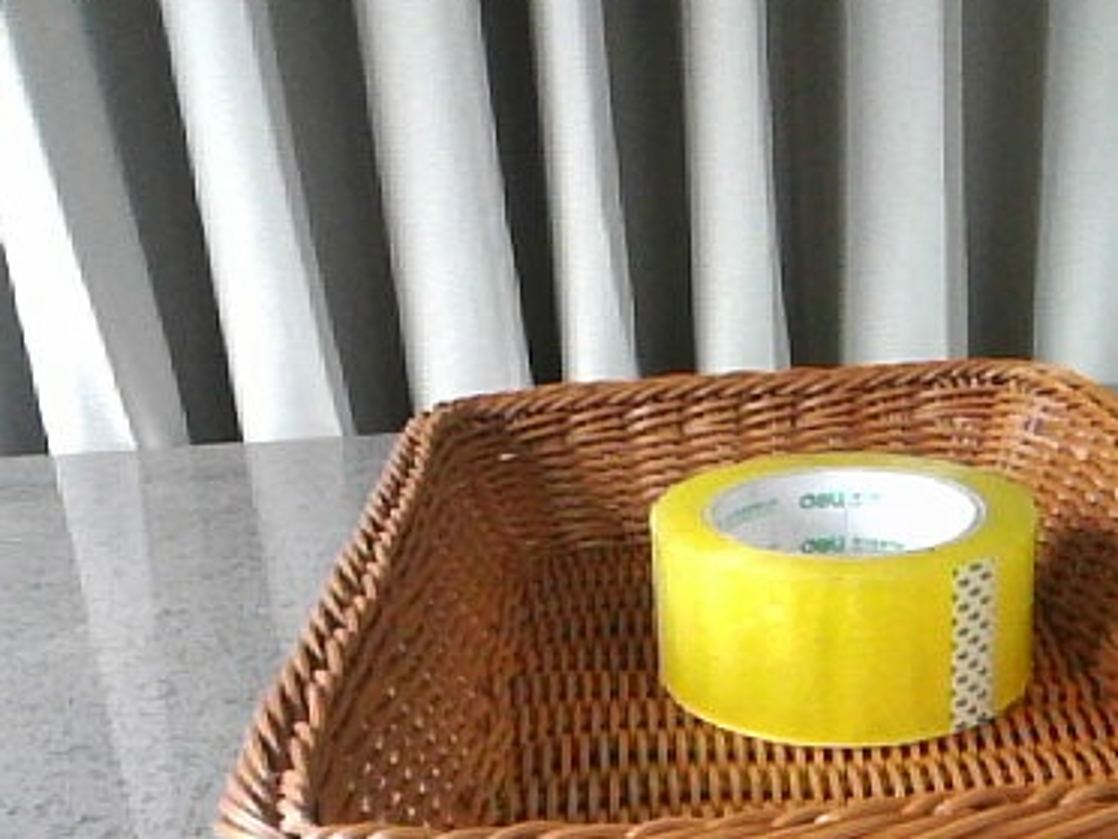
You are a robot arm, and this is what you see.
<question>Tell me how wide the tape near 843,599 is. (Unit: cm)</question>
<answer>The real width of the tape near 843,599 is roughly 10.4 cm.</answer>
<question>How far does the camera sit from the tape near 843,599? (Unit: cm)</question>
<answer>The tape near 843,599 is at a depth of 37.5 cm.</answer>
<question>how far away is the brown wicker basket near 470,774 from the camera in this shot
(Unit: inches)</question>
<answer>The brown wicker basket near 470,774 appears at a camera distance of 14.7 in.</answer>
